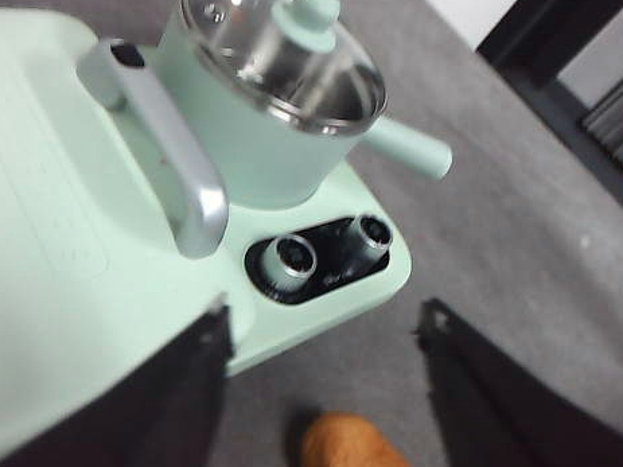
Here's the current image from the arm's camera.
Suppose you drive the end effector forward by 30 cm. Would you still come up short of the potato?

No

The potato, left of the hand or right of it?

right

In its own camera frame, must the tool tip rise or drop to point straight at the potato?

down

